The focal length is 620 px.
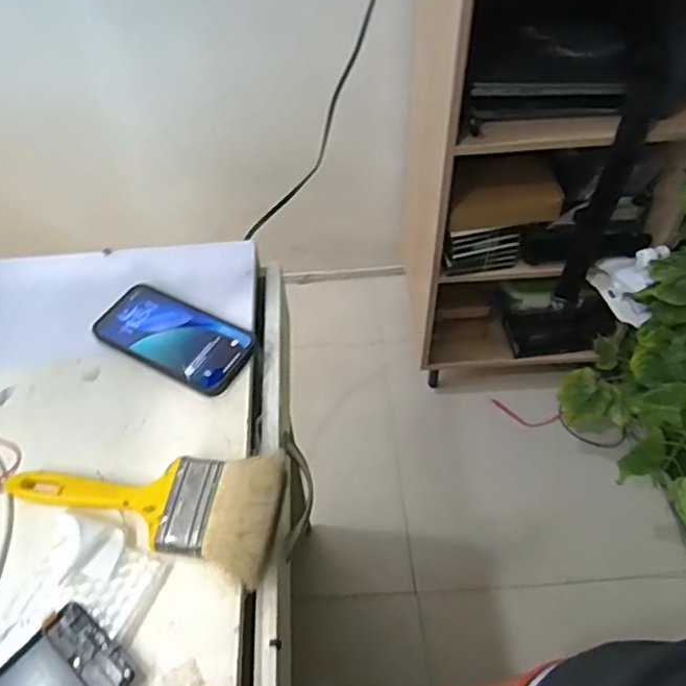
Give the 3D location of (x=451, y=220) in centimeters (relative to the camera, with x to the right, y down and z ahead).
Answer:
(18.1, -20.4, 104.6)

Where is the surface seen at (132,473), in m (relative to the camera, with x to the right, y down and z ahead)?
(-0.169, 0.105, 0.488)

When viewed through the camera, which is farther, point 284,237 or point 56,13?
point 284,237

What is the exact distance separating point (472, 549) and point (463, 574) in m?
0.05

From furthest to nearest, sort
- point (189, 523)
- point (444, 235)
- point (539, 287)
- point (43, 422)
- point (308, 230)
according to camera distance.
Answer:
point (308, 230) > point (539, 287) > point (444, 235) > point (43, 422) > point (189, 523)

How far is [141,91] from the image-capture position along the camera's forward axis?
4.275 ft

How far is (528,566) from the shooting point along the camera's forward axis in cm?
115.9

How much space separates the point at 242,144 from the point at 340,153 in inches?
8.88

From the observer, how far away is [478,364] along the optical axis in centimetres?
135.1

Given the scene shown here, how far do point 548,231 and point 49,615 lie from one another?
973 millimetres

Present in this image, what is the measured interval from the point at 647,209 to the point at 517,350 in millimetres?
381

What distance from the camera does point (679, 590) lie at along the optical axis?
3.654 feet

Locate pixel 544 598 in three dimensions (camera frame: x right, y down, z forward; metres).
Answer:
(0.366, 0.466, 1.131)

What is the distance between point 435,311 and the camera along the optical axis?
4.056 ft

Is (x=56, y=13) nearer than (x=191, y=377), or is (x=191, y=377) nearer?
(x=191, y=377)

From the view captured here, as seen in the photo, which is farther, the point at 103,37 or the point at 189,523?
the point at 103,37

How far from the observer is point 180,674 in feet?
1.30

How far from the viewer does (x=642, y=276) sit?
1059mm

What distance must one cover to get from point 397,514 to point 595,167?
0.71m

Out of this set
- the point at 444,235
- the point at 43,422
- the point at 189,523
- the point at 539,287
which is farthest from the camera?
the point at 539,287

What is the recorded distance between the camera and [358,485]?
122.6 centimetres

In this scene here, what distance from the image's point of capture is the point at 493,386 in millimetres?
1405

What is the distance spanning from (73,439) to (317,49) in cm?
99.4
